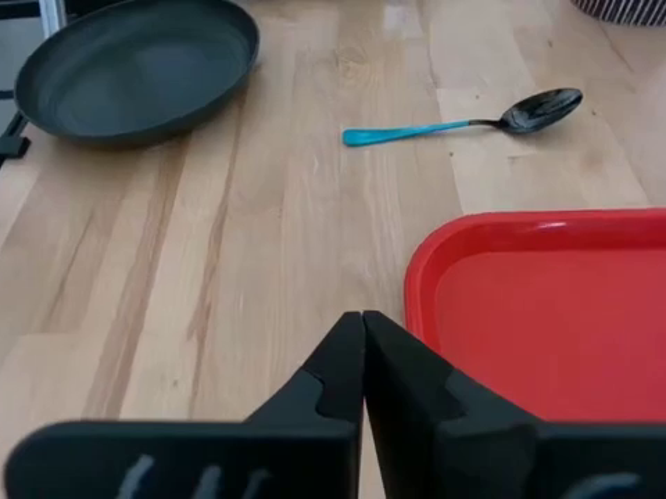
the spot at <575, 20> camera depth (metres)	0.49
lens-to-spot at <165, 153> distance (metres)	0.41
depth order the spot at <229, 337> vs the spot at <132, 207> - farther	spot at <132, 207>
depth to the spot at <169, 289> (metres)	0.32
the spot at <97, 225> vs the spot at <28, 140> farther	spot at <28, 140>
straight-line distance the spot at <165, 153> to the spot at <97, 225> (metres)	0.09
